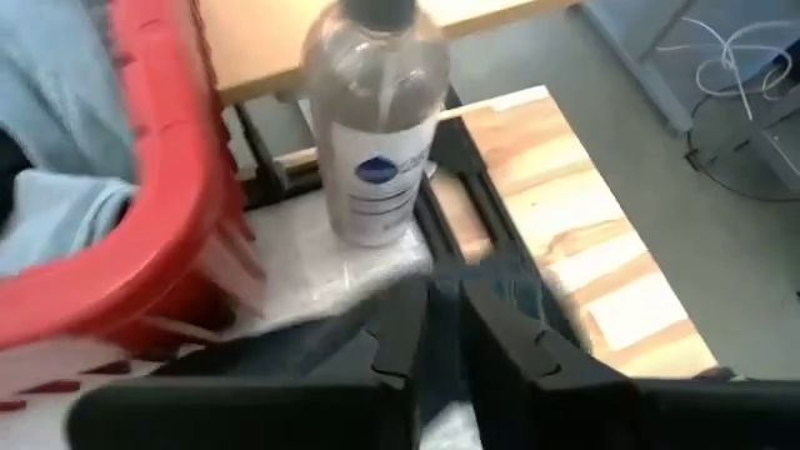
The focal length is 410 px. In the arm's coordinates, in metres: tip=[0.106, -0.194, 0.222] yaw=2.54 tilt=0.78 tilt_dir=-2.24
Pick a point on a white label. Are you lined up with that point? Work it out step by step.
White label: at (379, 161)
Spot straight below the gripper: (396, 369)
Offset right in the picture ≈ -0.018 m
Offset up in the picture ≈ 0.094 m
Picture right, in the arm's axes = (cos(yaw), sin(yaw)) = (cos(2.54), sin(2.54)) = (-0.824, 0.566)
Picture up, in the arm's axes = (-sin(yaw), cos(yaw)) = (-0.566, -0.824)
Move = offset right × picture right + offset up × picture up = -0.018 × (-0.824, 0.566) + 0.094 × (-0.566, -0.824) = (-0.038, -0.088) m
Target = tip + move = (0.106, -0.194) + (-0.038, -0.088) = (0.068, -0.282) m
Distance to move = √((-0.038)² + (-0.088)²) = 0.096 m
Lined up (within 0.02 m)? 0.096 ≥ 0.02, so no
